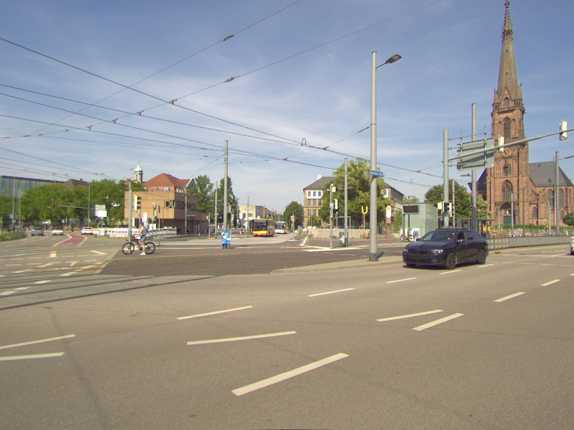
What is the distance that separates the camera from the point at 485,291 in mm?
7684

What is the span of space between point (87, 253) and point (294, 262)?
37.6 feet

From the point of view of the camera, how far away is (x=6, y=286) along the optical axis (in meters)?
8.92

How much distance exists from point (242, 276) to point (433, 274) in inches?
228

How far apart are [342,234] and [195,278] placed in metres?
21.4

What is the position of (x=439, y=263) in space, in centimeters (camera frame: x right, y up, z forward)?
(603, -185, 1385)

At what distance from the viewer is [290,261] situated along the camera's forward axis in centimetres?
1550

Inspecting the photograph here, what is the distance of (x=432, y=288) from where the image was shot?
803cm

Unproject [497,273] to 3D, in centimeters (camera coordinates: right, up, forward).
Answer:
(647, -173, 1072)

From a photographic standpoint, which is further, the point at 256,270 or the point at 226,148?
the point at 226,148

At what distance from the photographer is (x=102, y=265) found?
13819 millimetres

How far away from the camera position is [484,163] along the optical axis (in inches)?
739

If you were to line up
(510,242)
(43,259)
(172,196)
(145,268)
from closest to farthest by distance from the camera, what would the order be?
(145,268) < (43,259) < (510,242) < (172,196)

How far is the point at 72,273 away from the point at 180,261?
424cm

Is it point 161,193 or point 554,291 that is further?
point 161,193

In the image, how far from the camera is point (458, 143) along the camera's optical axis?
19.8 m

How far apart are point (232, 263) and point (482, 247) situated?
10523 mm

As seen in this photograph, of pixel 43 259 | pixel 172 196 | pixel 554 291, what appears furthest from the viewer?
pixel 172 196

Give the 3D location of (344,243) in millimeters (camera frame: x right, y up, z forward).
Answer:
(4856, -2367, 29795)

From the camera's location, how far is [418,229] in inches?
1544

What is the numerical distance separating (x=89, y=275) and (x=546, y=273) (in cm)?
1386

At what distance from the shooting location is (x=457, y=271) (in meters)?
11.4

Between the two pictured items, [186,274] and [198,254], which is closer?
[186,274]
